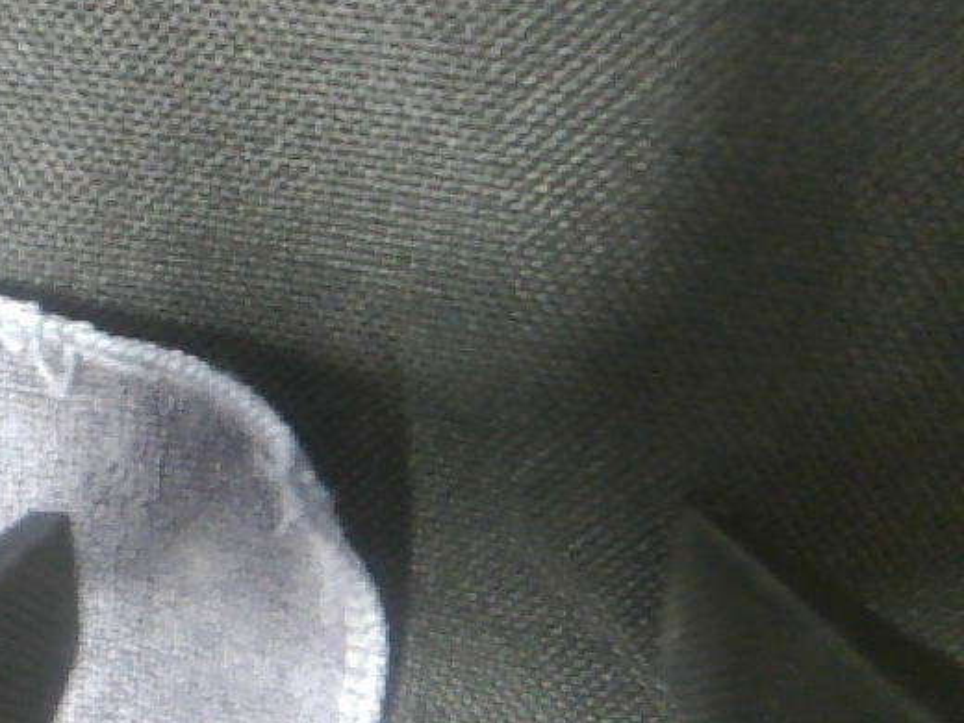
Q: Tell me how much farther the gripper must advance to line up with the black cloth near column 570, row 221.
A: 0.4 inches
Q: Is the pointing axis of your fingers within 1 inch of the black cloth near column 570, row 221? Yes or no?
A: No
